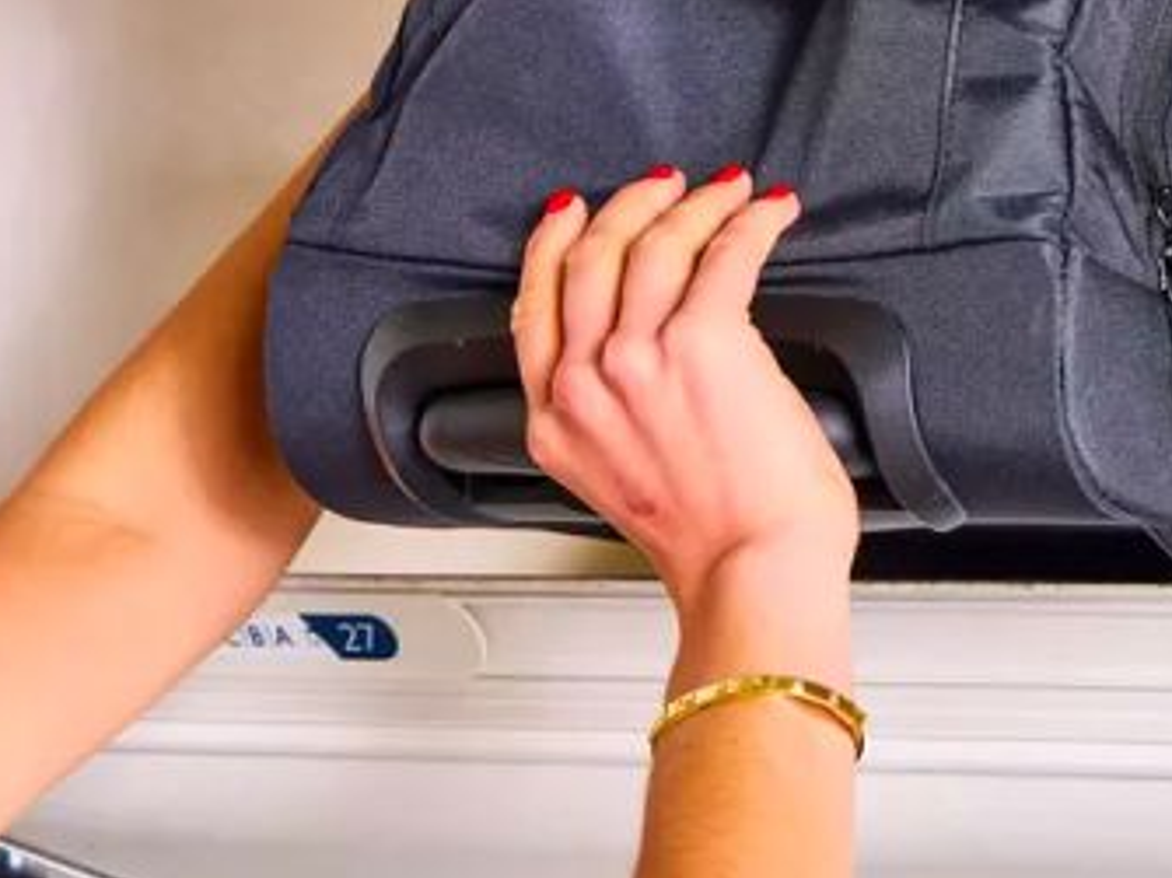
**Question:** Give me a length estimate for the gold bracelet located at (760, 690).
Options: 0.06 m | 0.11 m
**Answer:** 0.06 m

**Question:** The black handle grip located at (481, 411) — how long is it?
Options: 0.25 m | 0.16 m
**Answer:** 0.16 m

**Question:** What distance separates the black handle grip located at (481, 411) from the camera?
Options: 2.73 m | 1.24 m
**Answer:** 1.24 m

